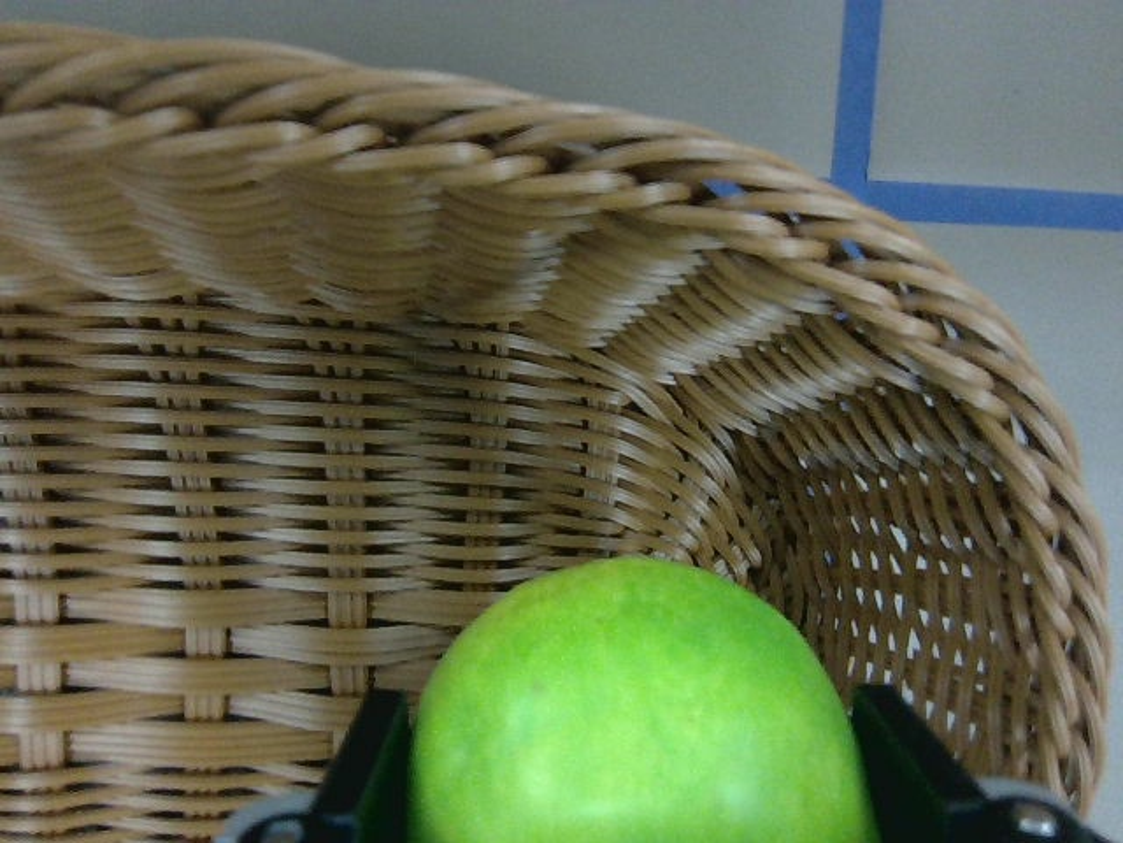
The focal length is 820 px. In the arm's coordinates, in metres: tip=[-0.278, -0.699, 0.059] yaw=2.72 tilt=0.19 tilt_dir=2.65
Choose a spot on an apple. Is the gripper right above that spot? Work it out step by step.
Apple: pixel (629, 701)
Going straight down, the gripper lands at: (625, 715)
Error right in the picture: about -0.004 m
Error up in the picture: about 0.015 m
Picture right, in the arm's axes = (cos(yaw), sin(yaw)) = (cos(2.72), sin(2.72)) = (-0.912, 0.409)
Picture up, in the arm's axes = (-sin(yaw), cos(yaw)) = (-0.409, -0.912)
Move = error right * picture right + error up * picture up = -0.004 * (-0.912, 0.409) + 0.015 * (-0.409, -0.912) = (-0.002, -0.015) m
Target = tip + move = (-0.278, -0.699) + (-0.002, -0.015) = (-0.280, -0.714) m
Distance to move = sqrt((-0.002)^2 + (-0.015)^2) = 0.015 m
Lined up (within 0.02 m)? 0.015 < 0.02, so yes
